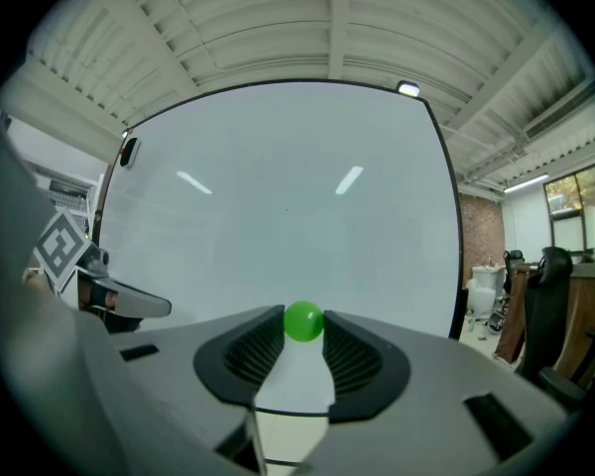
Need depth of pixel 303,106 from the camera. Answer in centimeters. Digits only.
33.2

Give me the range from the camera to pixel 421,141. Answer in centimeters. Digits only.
31.3

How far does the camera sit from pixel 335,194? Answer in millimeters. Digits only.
307

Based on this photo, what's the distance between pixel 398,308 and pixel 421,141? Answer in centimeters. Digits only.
46.9

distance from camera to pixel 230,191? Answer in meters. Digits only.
0.316

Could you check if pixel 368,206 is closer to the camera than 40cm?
Yes

